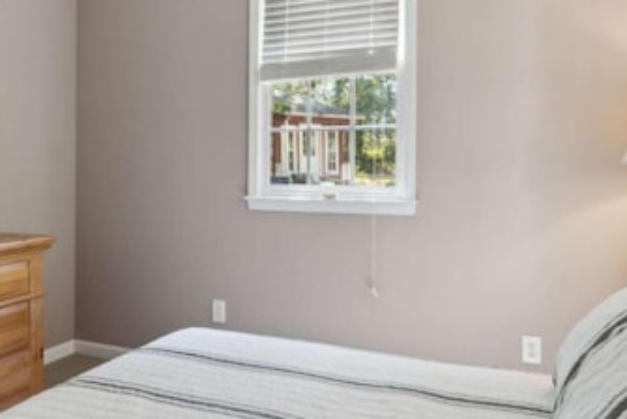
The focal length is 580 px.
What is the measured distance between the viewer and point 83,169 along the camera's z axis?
3634mm

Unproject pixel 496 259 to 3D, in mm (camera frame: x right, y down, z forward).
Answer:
(854, 226, 2791)

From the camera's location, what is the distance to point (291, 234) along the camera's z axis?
10.4 ft

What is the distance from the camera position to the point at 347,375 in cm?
170

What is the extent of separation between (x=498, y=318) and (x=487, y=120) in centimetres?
93

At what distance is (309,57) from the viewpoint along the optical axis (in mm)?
3082

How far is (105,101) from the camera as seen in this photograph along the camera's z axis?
354cm

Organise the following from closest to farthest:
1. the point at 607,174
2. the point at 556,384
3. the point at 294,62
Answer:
the point at 556,384 → the point at 607,174 → the point at 294,62

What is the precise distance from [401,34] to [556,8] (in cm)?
70

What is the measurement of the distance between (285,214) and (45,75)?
1.70 metres

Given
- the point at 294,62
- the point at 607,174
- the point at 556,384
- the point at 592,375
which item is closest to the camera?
the point at 592,375

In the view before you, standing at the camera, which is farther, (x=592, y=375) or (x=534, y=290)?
(x=534, y=290)

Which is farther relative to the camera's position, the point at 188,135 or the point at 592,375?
the point at 188,135

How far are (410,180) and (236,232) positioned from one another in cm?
102

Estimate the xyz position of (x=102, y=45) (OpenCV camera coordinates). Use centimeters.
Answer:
(-132, -102, 352)

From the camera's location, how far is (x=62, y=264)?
3612 millimetres

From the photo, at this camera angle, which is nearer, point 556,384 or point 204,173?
point 556,384

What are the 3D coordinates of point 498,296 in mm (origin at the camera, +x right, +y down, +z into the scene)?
(863, 401, 2804)

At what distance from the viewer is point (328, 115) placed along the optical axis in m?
3.12

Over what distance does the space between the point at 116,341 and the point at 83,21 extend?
2.01m

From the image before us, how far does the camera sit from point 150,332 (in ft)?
11.5

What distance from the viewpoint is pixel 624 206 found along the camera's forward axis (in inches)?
102

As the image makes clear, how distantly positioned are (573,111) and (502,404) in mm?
1603
